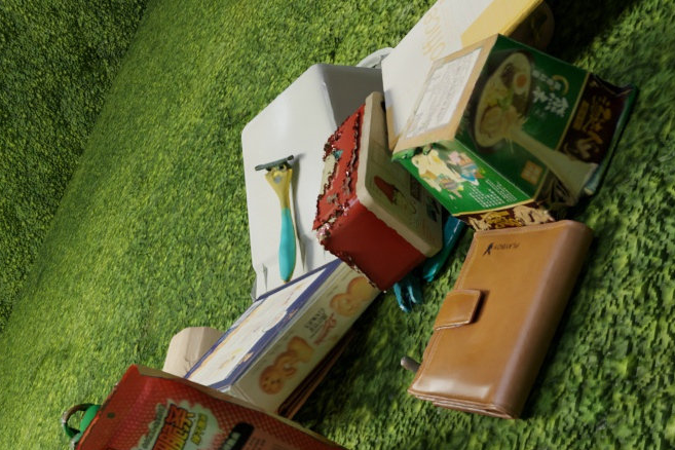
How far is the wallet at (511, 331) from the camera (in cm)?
63.0
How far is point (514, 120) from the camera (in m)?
0.596
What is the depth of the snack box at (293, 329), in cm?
84.1
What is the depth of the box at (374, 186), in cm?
78.7
